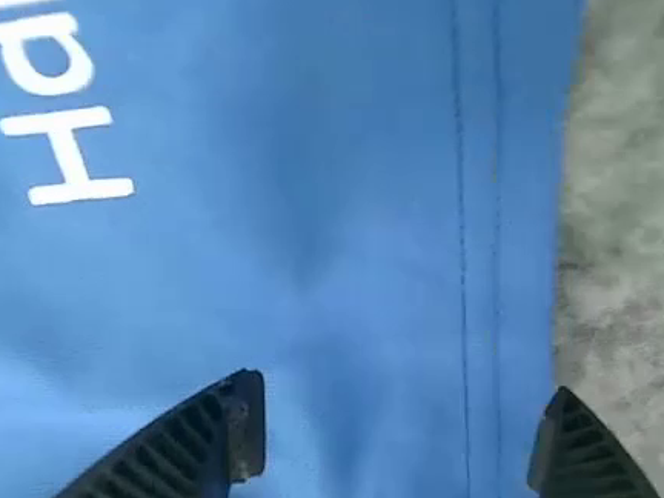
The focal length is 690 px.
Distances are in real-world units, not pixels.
Input: I want to know how far the spot at pixel <134, 349> is from the spot at pixel <208, 371>. A rough figure will do. Tell me briefly.
Output: Close to 16 mm.
Input: Using depth, how far is the spot at pixel <595, 217> from the spot at pixel <37, 74>? A rough figure will do. Answer in a sentence.
Output: I get 106 mm.
Input: Compute the depth of the spot at pixel <595, 217> in camera coordinates. A rough figure will do. Answer in a sentence.
Output: It's 137 mm away.
Input: In this picture, how far from the camera is the spot at pixel <37, 74>? A rough figure will do. Answer in a sentence.
Output: It's about 119 mm away.
Input: Which is closer to where the photo was taken from, the spot at pixel <388, 111> or the spot at pixel <134, 349>? Tell me briefly.
Output: The spot at pixel <388, 111>, I think.
Input: 300 mm — is the spot at pixel <363, 83> closer than that to the camera? Return a boolean.
Output: true
Input: how far away is the spot at pixel <25, 258> from the camera in this shot
A rough figure will do. Answer in a sentence.
Output: The spot at pixel <25, 258> sits about 137 mm away.
Input: what is distance of the spot at pixel <208, 371> to the camera
A rough figure will do. Tell me briefly.
Output: About 148 mm from the camera.
